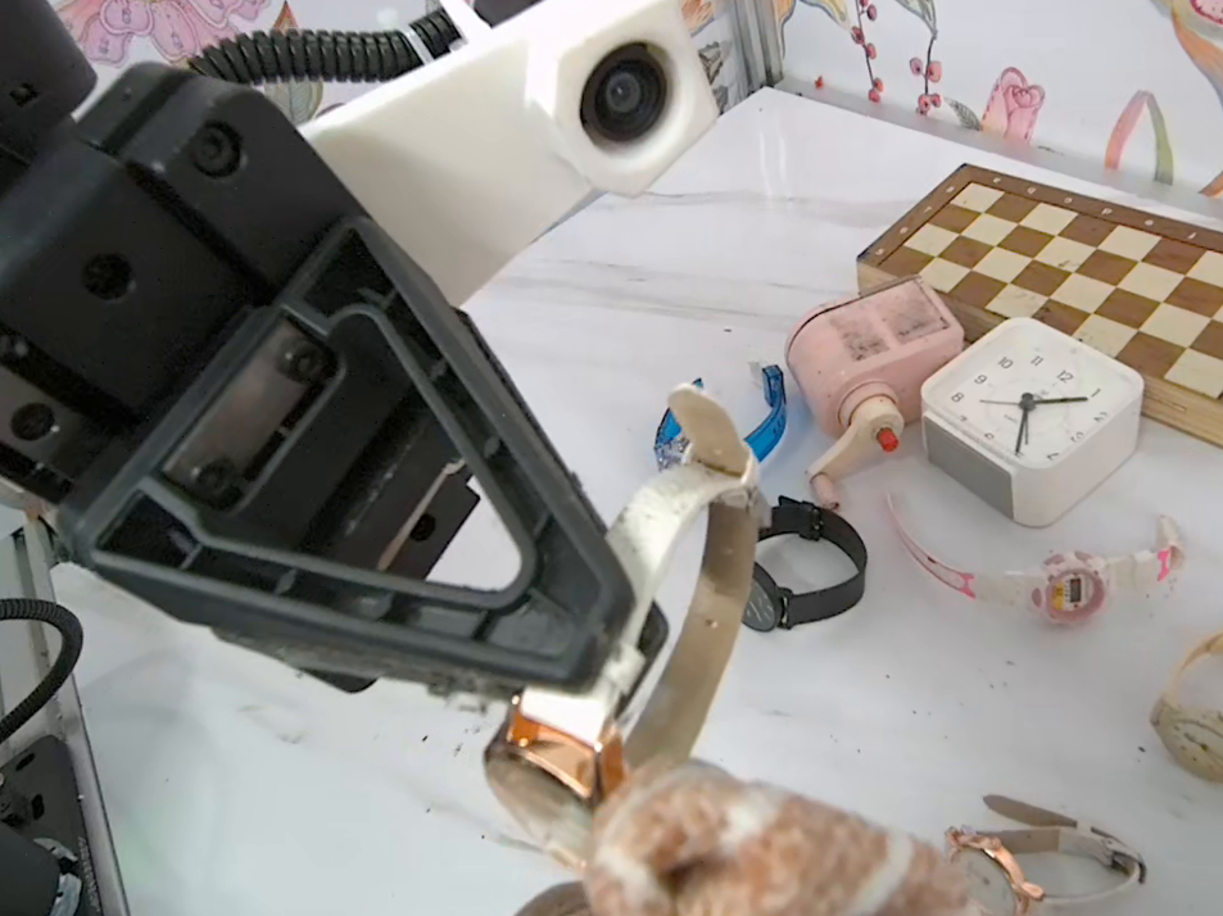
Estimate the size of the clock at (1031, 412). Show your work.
Actual span ≈ 9.7 cm
Edge pixels: (974, 493), (1081, 343)
Apparent span = √((1081 − 974)² + (493 − 343)²) = 184 px
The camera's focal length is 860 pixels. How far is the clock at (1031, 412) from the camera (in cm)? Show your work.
Distance = focal length × actual span / apparent span = 860 × 9.7 / 184 = 45.3 cm
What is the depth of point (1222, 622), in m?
0.378
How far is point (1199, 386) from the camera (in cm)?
43.2
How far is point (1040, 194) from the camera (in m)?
0.570
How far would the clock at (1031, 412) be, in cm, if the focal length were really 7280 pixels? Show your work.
Distance = focal length × actual span / apparent span = 7280 × 9.7 / 184 = 383.8 cm
